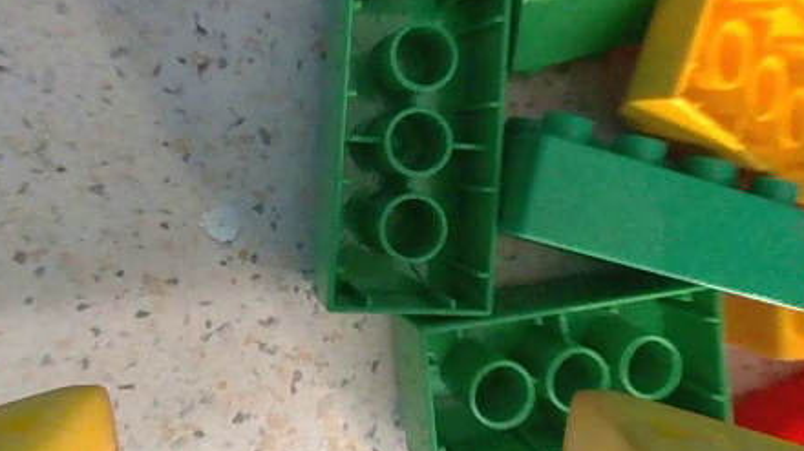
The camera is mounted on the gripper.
**Question:** Is the robot's tool lined up with the yellow lego located at (740, 77), allowing 40 mm of error? Return JSON.
**Answer:** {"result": false}

**Question:** Along the approach vector, what's the offset from the TCP to the yellow lego located at (740, 77)? Use mm. No need to be exact. Return JSON.
**Answer:** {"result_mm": 62}

**Question:** Should the TCP slide left or right to align with the small green brick located at (618, 205)? Return JSON.
**Answer:** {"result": "right"}

**Question:** Compute the up-down displacement of the small green brick located at (618, 205) from the gripper's pointing axis in the gripper's own frame. Use mm. No need to be exact. Return JSON. Use signs: + is up.
**Answer:** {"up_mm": 8}

**Question:** How far does the hand have to reach forward to get level with the small green brick located at (618, 205)? Use mm. No need to be exact. Return JSON.
**Answer:** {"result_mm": 45}

